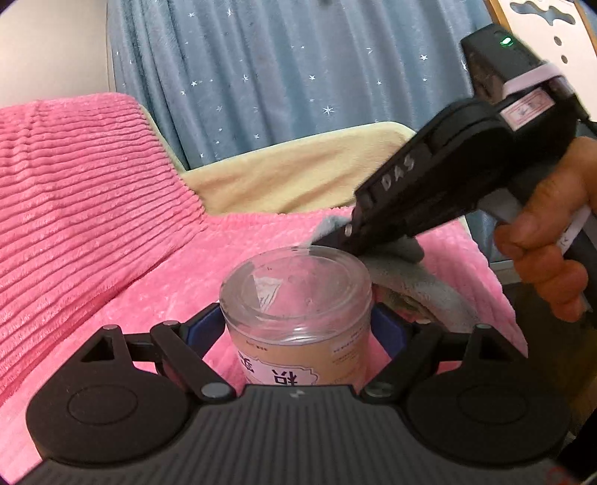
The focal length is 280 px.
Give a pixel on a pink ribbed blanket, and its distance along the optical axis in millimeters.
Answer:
(93,194), 383 millimeters

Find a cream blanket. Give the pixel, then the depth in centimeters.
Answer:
(291, 175), 57.8 centimeters

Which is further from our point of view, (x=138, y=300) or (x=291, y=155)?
(x=291, y=155)

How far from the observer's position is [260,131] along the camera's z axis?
2.355ft

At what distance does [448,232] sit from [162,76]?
0.81 m

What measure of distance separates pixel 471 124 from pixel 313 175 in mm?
500

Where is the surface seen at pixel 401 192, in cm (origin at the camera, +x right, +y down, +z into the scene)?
(4.2, -2.3, 10.8)

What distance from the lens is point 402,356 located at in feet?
0.24

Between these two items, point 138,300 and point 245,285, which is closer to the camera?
point 245,285

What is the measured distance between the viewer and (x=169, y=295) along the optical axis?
341 mm

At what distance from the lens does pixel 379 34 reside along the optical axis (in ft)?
1.65

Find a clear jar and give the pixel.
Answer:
(297,299)

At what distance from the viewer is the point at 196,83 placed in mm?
654

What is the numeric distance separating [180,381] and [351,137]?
51.7 centimetres

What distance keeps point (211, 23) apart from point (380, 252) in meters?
0.83

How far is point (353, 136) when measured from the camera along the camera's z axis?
49.5 centimetres

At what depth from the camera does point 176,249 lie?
1.720ft

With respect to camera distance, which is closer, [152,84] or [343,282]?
[343,282]

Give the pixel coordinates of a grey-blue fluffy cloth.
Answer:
[410,276]

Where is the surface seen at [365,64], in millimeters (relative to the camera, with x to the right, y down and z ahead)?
(157, -452, 553)

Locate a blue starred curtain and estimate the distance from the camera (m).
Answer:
(280, 75), 0.621 m

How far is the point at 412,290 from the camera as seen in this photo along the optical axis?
15.7 centimetres
